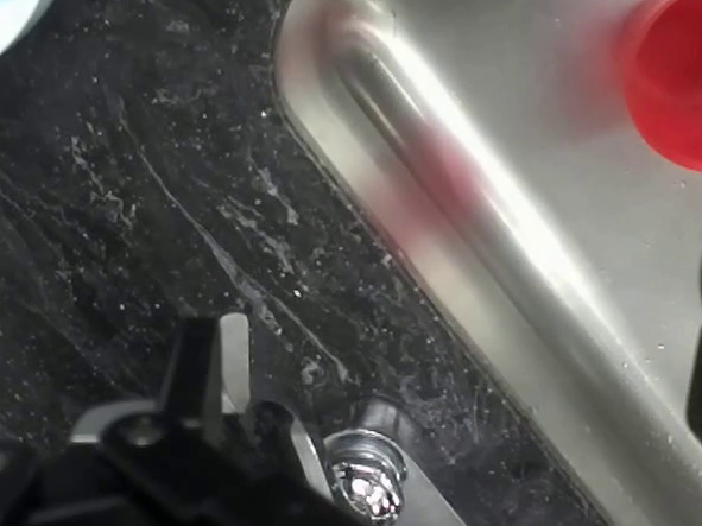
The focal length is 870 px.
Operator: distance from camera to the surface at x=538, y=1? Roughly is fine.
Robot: roughly 0.42 meters
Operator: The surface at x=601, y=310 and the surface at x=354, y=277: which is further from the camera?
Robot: the surface at x=601, y=310
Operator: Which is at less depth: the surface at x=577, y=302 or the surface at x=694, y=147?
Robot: the surface at x=694, y=147
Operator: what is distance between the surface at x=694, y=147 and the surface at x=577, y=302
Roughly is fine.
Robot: roughly 0.11 meters
